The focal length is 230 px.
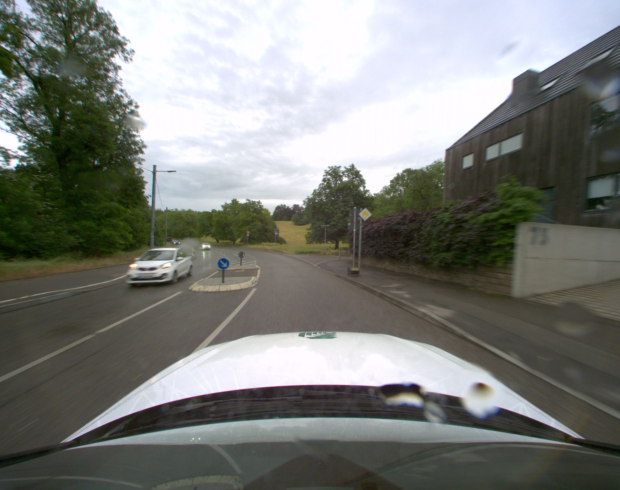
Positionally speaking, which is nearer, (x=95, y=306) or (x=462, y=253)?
(x=95, y=306)

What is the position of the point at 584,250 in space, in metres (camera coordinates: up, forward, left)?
(-0.17, 6.03, -7.01)

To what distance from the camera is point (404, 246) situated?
11.6m

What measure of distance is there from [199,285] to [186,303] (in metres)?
1.81

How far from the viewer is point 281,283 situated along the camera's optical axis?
9201mm

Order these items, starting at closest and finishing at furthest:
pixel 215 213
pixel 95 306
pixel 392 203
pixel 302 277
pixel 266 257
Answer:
pixel 95 306 < pixel 302 277 < pixel 266 257 < pixel 392 203 < pixel 215 213

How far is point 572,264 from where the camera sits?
5969mm

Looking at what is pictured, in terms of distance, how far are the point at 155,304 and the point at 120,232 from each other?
19899mm

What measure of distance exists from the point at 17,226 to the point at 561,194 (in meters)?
24.9

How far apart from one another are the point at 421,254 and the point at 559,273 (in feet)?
11.8

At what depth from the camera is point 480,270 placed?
677 centimetres

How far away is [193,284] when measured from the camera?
836cm

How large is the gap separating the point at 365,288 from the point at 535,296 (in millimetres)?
4215

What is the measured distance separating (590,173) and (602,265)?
16.5 ft

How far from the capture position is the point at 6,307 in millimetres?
5608

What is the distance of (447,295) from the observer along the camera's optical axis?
6019mm

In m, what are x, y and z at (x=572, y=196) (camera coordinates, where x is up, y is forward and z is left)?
(1.88, 9.35, -10.40)

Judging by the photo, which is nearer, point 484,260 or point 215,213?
point 484,260

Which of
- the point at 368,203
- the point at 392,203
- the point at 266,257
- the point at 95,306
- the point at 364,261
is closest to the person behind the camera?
the point at 95,306

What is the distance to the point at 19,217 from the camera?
38.5ft

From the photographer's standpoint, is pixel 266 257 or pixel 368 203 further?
pixel 368 203

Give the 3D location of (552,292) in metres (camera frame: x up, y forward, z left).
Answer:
(-1.19, 5.75, -5.91)

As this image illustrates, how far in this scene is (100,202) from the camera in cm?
2131
